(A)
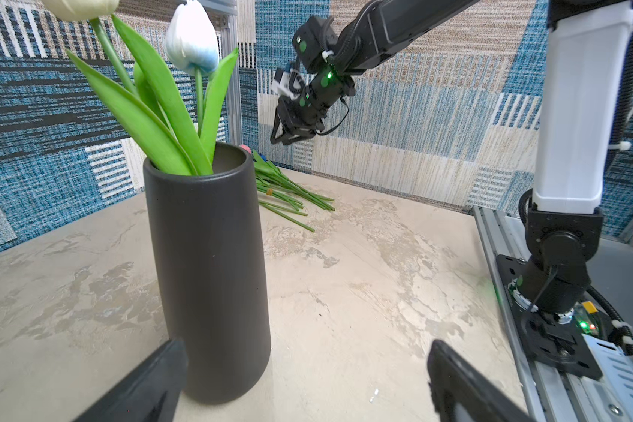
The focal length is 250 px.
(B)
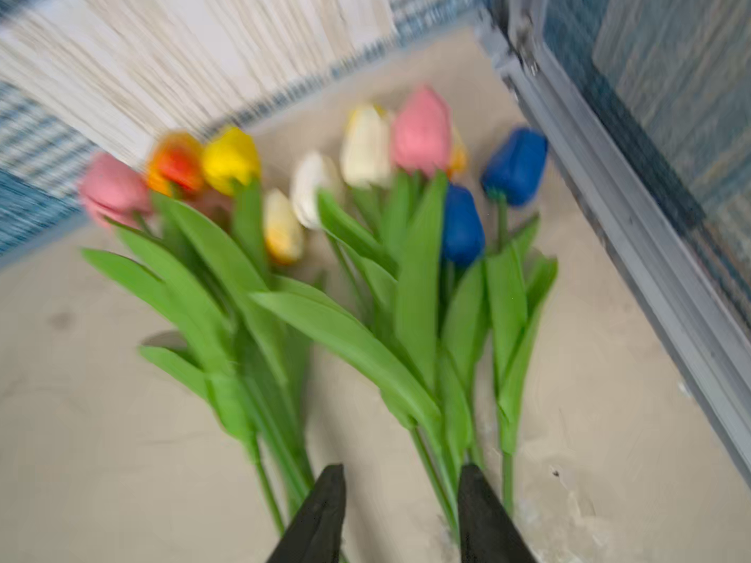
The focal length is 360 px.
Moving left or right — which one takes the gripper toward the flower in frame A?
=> Left
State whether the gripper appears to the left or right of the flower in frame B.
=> Right
